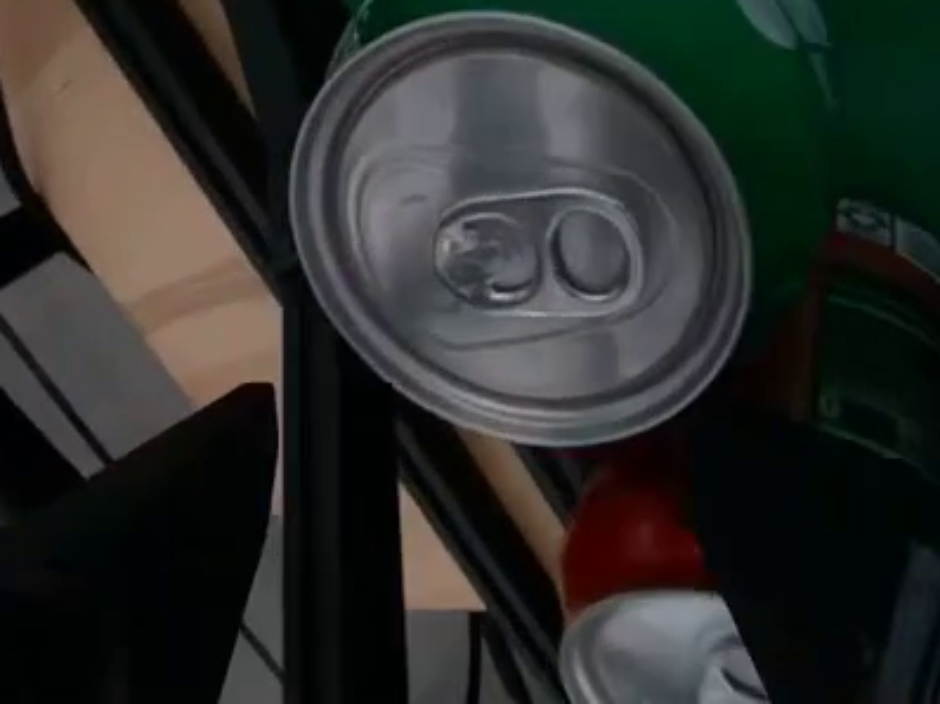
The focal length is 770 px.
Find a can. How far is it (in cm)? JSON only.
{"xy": [520, 227], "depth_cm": 8.4}
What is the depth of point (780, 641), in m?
0.081
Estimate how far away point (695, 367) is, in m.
0.083
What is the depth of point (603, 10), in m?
0.074
